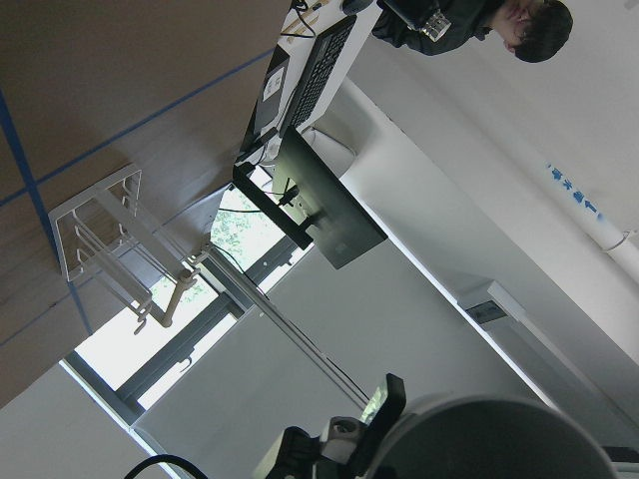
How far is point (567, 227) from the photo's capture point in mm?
2385

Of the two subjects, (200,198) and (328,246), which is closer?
(200,198)

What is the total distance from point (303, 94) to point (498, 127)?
1423 millimetres

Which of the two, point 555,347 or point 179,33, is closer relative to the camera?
point 179,33

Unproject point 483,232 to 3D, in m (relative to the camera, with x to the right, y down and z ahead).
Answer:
(0.832, -0.052, 2.361)

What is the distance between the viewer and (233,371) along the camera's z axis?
2.376 m

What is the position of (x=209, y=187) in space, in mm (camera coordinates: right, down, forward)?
(-236, -118, 990)

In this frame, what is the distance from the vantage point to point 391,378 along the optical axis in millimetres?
171

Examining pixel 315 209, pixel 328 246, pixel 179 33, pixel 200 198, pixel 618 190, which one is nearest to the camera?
pixel 179 33

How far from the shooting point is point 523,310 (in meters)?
2.511

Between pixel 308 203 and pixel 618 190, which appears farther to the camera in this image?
pixel 618 190

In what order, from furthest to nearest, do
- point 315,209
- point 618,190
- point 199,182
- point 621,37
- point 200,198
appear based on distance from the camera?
point 618,190
point 621,37
point 315,209
point 200,198
point 199,182

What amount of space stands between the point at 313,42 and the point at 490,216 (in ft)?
4.882

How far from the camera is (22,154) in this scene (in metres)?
0.452

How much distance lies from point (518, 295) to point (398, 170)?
36.50 inches

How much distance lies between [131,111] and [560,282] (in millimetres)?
2250

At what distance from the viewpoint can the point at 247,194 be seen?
120.6cm

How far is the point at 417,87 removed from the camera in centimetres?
239.9

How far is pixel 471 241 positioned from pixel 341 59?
1.406 metres

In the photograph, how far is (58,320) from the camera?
0.908 metres

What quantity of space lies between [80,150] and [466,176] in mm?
2065

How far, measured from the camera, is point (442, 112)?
239.5 centimetres

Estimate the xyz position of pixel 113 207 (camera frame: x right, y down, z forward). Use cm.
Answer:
(-27.0, -4.6, 60.6)
